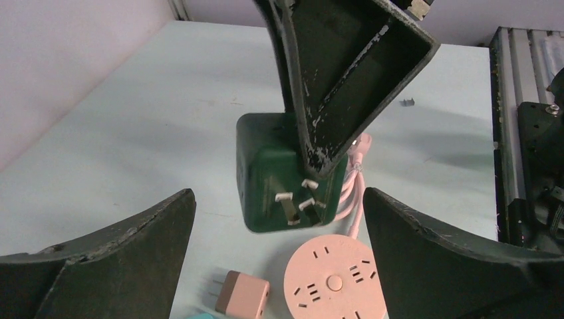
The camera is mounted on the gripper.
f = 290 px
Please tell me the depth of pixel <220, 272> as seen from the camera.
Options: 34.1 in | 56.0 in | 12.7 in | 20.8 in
12.7 in
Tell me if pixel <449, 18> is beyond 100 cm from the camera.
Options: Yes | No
No
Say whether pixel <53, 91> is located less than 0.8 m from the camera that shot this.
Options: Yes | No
Yes
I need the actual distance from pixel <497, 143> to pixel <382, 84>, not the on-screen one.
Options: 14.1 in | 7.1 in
14.1 in
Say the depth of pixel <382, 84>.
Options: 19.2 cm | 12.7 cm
12.7 cm
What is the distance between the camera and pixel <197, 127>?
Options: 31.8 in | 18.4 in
18.4 in
